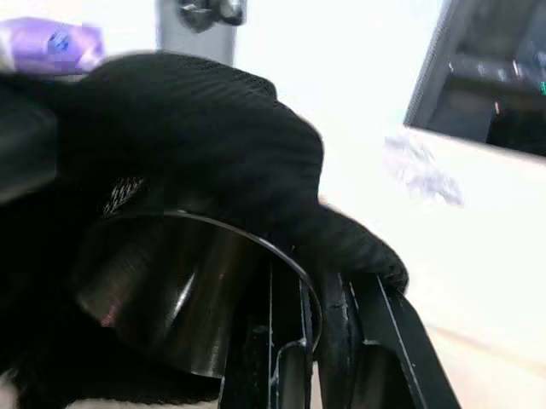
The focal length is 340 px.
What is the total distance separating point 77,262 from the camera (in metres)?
0.081

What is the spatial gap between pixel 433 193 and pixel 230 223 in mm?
321

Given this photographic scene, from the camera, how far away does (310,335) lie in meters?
0.061

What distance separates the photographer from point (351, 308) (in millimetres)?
63

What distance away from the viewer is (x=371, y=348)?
5.8 cm

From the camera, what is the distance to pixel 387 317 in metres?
0.062

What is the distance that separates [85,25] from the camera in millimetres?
529

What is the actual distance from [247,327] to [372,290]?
25 millimetres

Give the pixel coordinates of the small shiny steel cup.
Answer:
(183, 295)

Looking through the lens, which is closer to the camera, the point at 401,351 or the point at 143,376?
the point at 401,351

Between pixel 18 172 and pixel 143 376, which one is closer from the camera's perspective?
pixel 18 172

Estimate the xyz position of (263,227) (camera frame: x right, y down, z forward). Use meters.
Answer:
(-0.001, 0.004, 0.065)

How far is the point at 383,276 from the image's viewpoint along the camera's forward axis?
69mm

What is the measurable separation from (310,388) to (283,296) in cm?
1.8

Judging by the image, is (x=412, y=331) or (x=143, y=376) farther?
(x=143, y=376)

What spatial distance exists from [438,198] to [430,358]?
306mm

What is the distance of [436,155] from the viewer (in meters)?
0.420

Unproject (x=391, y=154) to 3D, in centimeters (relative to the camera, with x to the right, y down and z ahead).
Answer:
(14.6, -6.2, 40.6)
